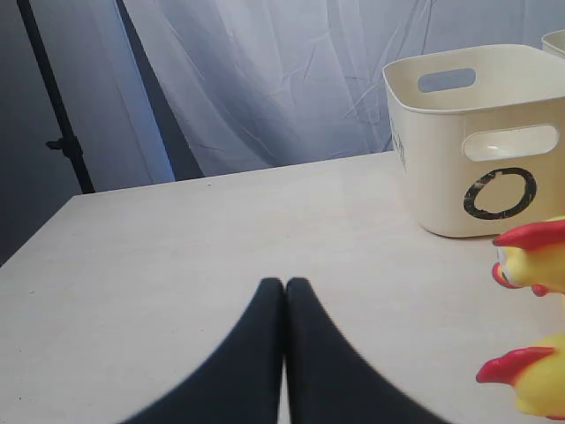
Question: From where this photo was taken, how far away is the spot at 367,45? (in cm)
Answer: about 77.0 centimetres

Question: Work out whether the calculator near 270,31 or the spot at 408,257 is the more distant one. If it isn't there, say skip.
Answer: skip

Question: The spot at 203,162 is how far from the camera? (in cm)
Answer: about 100.5 centimetres

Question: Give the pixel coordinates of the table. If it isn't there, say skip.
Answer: 177,248

